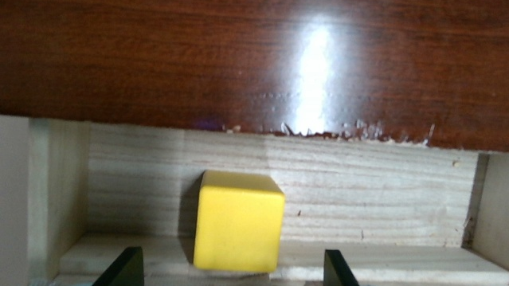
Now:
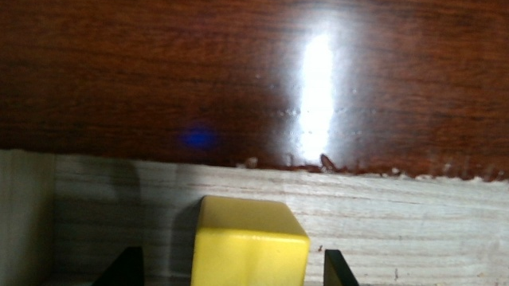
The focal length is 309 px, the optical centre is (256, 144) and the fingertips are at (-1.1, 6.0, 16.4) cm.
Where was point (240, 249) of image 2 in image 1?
[233, 203]
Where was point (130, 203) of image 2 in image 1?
[147, 176]
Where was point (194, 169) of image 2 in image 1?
[197, 148]
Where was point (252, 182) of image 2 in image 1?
[243, 159]
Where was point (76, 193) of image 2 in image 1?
[104, 169]
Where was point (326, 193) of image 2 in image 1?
[302, 168]
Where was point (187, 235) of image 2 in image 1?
[192, 202]
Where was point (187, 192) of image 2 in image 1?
[192, 167]
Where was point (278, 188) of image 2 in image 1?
[264, 164]
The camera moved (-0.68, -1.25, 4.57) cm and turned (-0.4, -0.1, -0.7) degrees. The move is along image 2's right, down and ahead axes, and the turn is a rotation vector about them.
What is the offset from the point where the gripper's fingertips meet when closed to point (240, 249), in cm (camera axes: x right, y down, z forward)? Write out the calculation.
Same point in image 1: (233, 203)
Lens distortion: small
Without the rotation = (233, 203) rotated by (0.4, 0.1, 0.7) degrees = (233, 200)
Parallax in y = 200 - 249 = -49 px
Pixels from centre = 200 - 144 = 56 px
Depth = (focal length * move down - pixels from centre * move ahead) / parallax = (309 * (-1.25) - 56 * 4.57) / (-49) = (-386.25 - 255.92) / (-49) = -642.17 / (-49) = 13.1 cm
Right of the camera = (x - centre x) * depth / focal length = (240 - 256) * 13.1 / 309 = -0.7 cm
Down from the camera = (y - centre y) * depth / focal length = (249 - 144) * 13.1 / 309 = 4.5 cm
From the fingertips = (right, down, depth) - fingertips = (-0.7, 4.5, 13.1) - (-1.1, 6.0, 16.4) = (0.4, -1.5, -3.3) cm
Between the fingers? no
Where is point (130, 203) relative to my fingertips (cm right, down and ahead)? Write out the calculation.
Same point in image 1: (147, 176)
Lens distortion: small
Without the rotation = (147, 176) rotated by (0.4, 0.1, 0.7) degrees = (147, 172)
Parallax in y = 172 - 203 = -31 px
Pixels from centre = 172 - 144 = 28 px
Depth = (focal length * move down - pixels from centre * move ahead) / parallax = (309 * (-1.25) - 28 * 4.57) / (-31) = (-386.25 - 127.96) / (-31) = -514.21 / (-31) = 16.6 cm
Right of the camera = (x - centre x) * depth / focal length = (130 - 256) * 16.6 / 309 = -6.8 cm
Down from the camera = (y - centre y) * depth / focal length = (203 - 144) * 16.6 / 309 = 3.2 cm
From the fingertips = (right, down, depth) - fingertips = (-6.8, 3.2, 16.6) - (-1.1, 6.0, 16.4) = (-5.7, -2.8, 0.2) cm
Between the fingers? no
